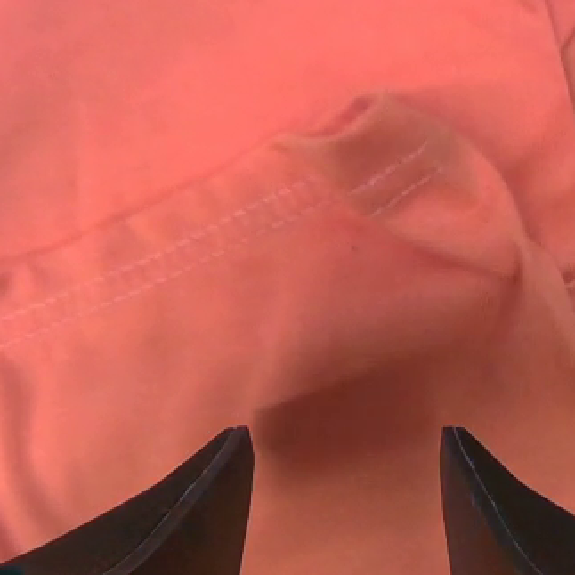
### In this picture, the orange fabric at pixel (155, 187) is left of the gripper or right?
Left

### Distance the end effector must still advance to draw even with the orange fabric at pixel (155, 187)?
0.059 meters

